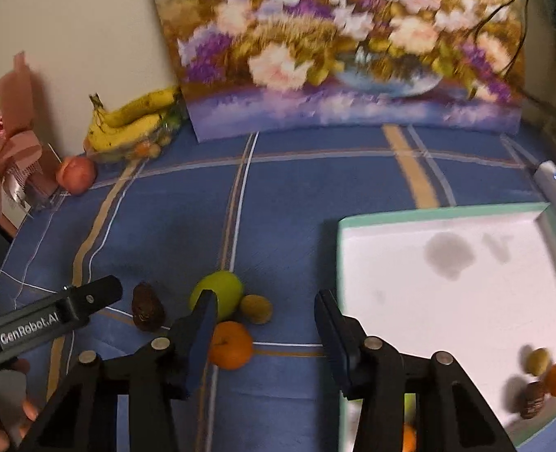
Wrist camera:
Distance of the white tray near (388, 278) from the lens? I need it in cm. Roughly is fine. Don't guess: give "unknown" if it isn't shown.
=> 20
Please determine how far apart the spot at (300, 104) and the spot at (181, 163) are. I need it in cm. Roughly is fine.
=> 20
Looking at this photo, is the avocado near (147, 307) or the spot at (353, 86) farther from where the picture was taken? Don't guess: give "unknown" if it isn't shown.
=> spot at (353, 86)
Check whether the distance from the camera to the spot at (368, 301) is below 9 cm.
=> no
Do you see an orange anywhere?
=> yes
